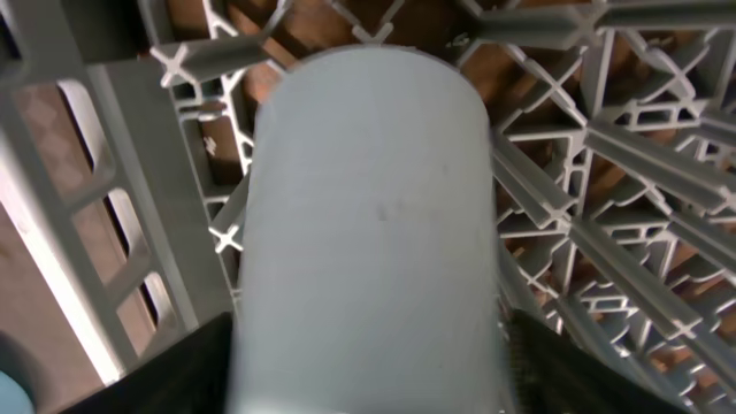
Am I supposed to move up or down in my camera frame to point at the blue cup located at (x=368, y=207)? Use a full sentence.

In the wrist camera image, pointing straight at the blue cup located at (x=368, y=207) requires the gripper to move up.

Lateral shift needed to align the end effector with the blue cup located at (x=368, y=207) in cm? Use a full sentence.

I need to move sideways to line up with the blue cup located at (x=368, y=207), and the move is 0.1 centimetres to the right.

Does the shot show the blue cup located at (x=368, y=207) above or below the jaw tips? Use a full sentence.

The blue cup located at (x=368, y=207) appears above the jaw tips in the shot.

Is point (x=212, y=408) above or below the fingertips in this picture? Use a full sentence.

Point (x=212, y=408) appears below the fingertips in the picture.

